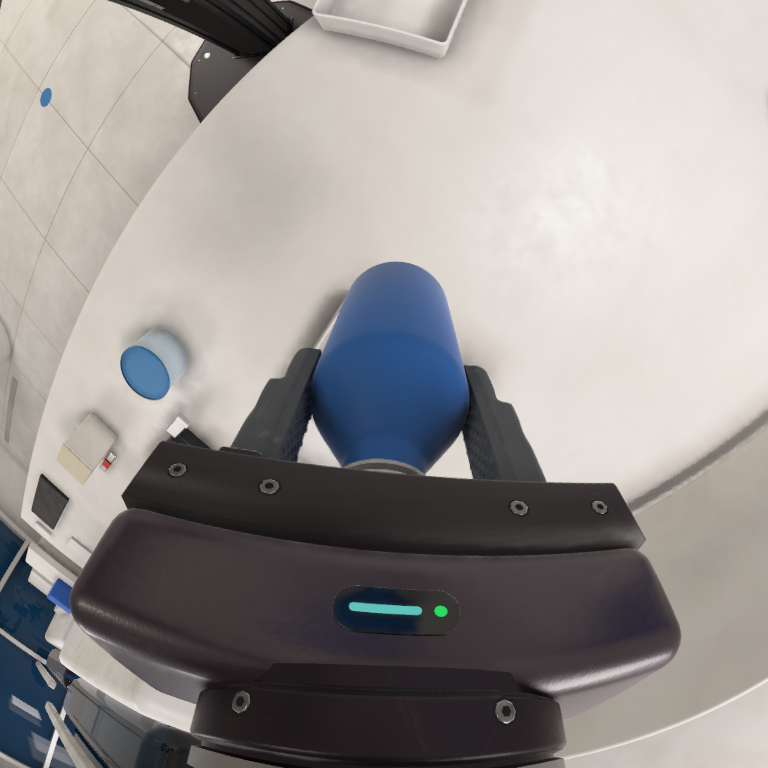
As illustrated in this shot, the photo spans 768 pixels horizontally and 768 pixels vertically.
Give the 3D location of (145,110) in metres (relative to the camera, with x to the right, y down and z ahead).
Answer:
(-0.983, -1.128, 1.032)

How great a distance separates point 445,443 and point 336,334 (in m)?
0.059

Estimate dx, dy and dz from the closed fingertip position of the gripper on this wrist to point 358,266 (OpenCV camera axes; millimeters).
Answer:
(-38, -159, 335)

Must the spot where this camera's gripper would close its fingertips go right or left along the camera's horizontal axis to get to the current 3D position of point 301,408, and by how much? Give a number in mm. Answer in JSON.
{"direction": "left", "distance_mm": 31}

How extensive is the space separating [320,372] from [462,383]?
5.0 cm

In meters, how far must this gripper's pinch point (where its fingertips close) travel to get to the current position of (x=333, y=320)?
0.346

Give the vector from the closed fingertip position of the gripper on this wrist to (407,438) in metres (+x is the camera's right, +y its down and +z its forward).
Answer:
(0.004, 0.019, -0.054)

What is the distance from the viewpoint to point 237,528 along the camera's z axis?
61 millimetres

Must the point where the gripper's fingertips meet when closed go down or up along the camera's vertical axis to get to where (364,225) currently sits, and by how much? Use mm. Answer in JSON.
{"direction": "up", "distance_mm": 207}

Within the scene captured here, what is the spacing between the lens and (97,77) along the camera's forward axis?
90.4cm

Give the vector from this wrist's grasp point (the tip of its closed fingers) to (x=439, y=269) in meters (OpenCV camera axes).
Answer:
(0.073, -0.154, 0.330)

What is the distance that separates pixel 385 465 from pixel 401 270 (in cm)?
12.4

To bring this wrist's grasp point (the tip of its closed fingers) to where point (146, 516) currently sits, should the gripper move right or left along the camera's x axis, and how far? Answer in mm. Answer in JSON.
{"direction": "left", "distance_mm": 47}

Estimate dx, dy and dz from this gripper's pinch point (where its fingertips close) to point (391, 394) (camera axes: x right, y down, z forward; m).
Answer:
(-0.001, 0.006, -0.049)

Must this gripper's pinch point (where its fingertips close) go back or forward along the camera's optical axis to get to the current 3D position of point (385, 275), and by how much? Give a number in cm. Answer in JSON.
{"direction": "forward", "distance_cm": 1.9}

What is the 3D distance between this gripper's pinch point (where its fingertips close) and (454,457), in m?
0.550

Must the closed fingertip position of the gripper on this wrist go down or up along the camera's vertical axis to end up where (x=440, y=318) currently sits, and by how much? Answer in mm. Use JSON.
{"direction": "up", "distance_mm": 24}

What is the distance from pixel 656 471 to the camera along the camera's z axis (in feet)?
2.243

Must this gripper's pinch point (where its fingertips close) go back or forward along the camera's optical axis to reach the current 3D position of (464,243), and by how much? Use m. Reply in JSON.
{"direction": "forward", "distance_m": 0.308}

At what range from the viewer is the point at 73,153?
3.590 feet
